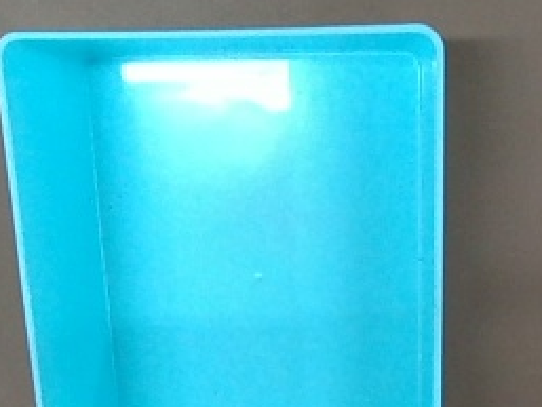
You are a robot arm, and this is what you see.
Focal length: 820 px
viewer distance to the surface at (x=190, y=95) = 563 mm
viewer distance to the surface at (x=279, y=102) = 554 mm
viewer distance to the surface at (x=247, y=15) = 550 mm
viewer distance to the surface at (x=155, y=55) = 554 mm
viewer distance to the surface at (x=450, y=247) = 549 mm
